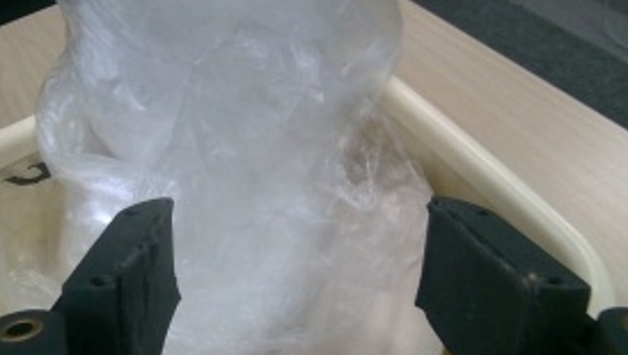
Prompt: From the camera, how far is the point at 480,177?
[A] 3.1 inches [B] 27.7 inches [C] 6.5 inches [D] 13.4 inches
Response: [C] 6.5 inches

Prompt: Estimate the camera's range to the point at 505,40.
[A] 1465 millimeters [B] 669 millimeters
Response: [A] 1465 millimeters

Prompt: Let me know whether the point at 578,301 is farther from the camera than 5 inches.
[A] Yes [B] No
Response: [B] No

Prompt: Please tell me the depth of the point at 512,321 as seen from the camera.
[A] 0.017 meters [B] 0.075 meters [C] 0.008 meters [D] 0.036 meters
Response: [B] 0.075 meters

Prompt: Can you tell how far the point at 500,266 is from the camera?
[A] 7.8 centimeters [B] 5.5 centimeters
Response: [A] 7.8 centimeters

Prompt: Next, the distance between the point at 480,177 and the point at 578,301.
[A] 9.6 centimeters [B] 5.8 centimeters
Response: [A] 9.6 centimeters

